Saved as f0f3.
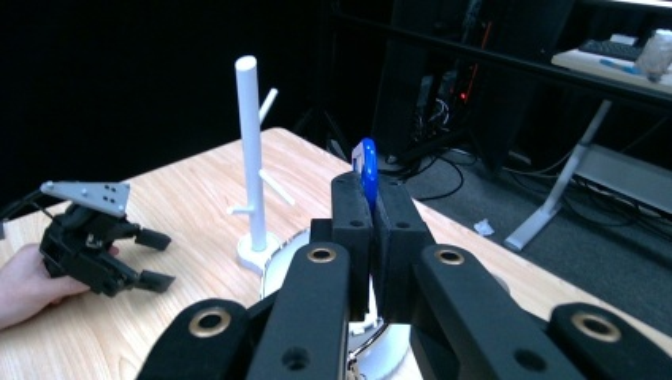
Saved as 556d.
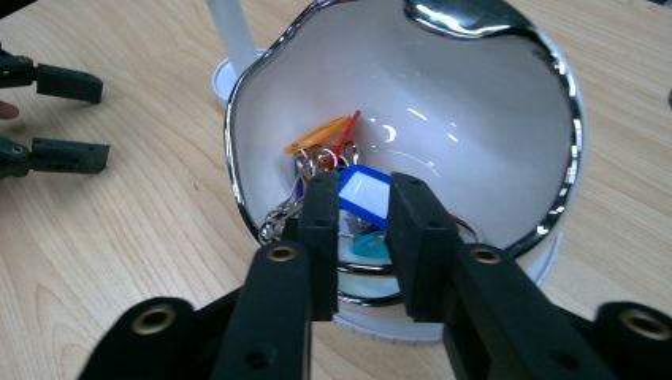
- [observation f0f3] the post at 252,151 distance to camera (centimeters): 37
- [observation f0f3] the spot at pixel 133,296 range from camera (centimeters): 41
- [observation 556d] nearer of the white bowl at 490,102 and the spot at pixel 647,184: white bowl at 490,102
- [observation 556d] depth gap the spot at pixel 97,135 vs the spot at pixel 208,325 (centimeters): 20
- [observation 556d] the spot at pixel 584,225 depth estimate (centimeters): 19
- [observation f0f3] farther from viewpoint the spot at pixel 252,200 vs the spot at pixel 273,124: spot at pixel 273,124
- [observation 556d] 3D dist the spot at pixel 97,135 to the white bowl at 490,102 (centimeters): 27
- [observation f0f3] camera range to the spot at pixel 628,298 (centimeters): 128
